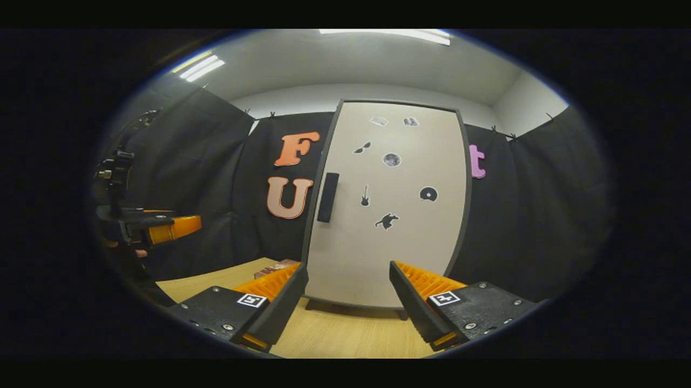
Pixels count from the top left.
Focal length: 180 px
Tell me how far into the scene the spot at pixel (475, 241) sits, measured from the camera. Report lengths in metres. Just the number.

0.869

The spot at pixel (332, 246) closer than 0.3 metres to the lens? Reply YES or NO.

NO

